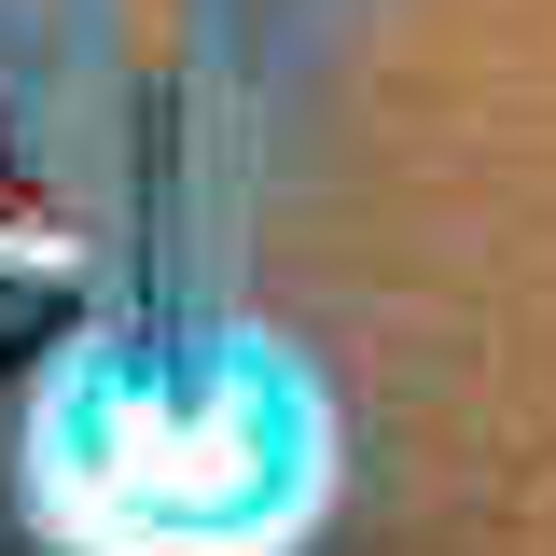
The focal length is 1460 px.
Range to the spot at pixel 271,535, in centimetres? 26.0 cm.
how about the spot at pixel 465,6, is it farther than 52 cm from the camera No
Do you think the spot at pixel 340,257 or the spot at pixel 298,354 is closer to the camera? the spot at pixel 298,354
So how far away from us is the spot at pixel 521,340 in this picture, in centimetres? 33.4 cm, roughly.
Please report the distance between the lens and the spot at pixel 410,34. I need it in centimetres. That's 38.5 cm.
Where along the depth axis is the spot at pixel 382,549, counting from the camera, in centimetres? Maybe 30.2 cm.
